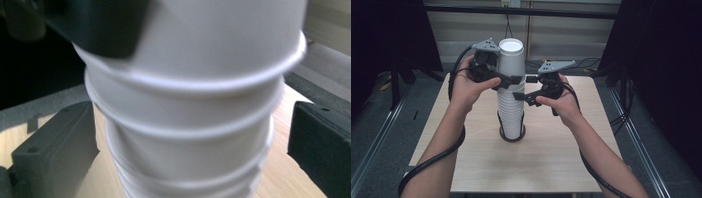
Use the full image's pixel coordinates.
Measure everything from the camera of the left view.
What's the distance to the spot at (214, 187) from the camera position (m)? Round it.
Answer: 0.09
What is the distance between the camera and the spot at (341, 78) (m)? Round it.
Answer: 1.68
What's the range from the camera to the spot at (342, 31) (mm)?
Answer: 1406
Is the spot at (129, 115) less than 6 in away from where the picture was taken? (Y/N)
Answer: Y
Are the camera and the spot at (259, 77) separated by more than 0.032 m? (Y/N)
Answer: Y
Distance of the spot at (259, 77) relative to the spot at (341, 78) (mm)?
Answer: 1957
